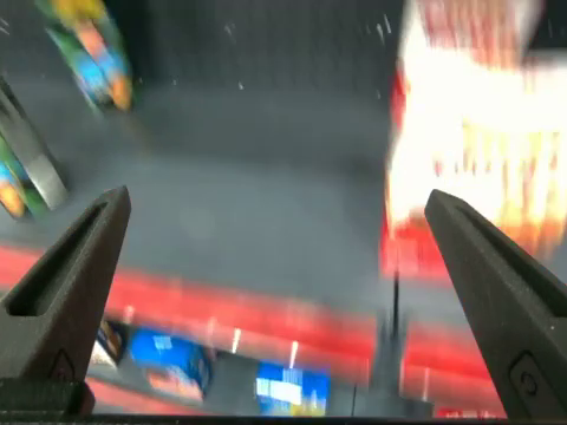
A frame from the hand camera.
- Farther one, the surface at (520,386) or the surface at (12,191)? Reply in plain English.
- The surface at (12,191).
- Looking at this photo, what's the depth of the surface at (194,243) in mm? Reply in plain English.
- Depth: 335 millimetres.
- Is the surface at (344,90) nearer to the camera than the surface at (207,185), or the other way round? Reply in plain English.
- The closer one is the surface at (207,185).
- Length of the straight line joining the surface at (344,90) and the surface at (194,243) in mm? Reply in plain English.
- Best guess: 287 millimetres.
- I need to know: is the surface at (245,266) over 700 millimetres from the camera? (Y/N)
- N.
